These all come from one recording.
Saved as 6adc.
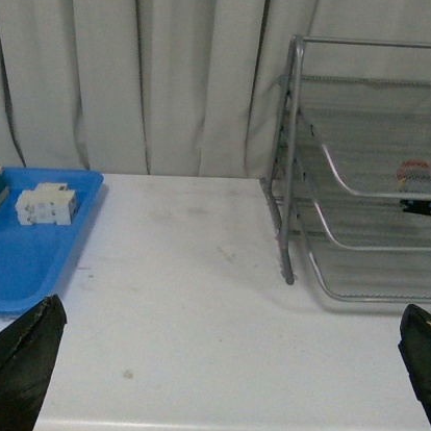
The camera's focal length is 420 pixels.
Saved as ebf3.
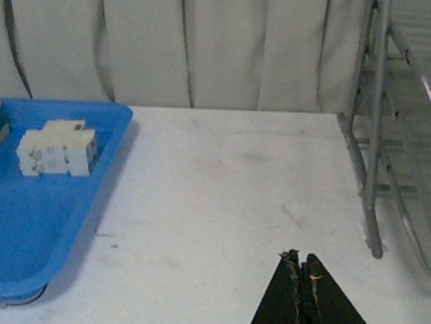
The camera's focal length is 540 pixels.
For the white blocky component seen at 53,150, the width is 0.08 metres.
